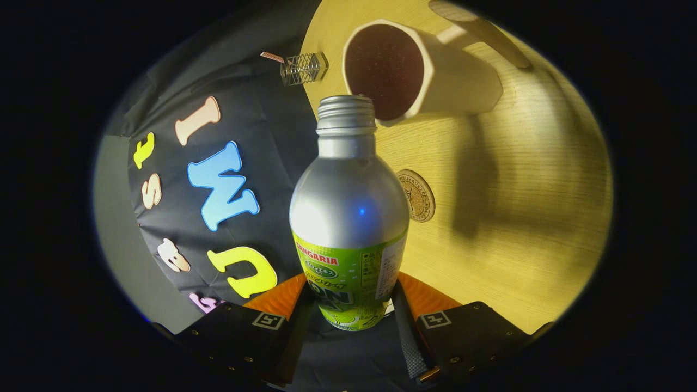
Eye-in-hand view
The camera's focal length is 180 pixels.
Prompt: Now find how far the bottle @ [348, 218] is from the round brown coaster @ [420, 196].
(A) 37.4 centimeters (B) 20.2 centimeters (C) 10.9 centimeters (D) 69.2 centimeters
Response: B

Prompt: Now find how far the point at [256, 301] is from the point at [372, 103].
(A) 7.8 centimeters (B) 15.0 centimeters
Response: B

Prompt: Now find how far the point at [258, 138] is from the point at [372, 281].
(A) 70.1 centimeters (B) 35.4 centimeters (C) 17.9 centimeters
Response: A

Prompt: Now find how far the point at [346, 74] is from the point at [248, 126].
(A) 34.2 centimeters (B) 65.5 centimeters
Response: B

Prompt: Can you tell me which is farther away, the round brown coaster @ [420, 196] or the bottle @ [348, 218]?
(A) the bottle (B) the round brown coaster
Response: B

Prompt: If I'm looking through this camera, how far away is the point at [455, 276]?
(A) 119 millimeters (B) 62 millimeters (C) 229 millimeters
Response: C

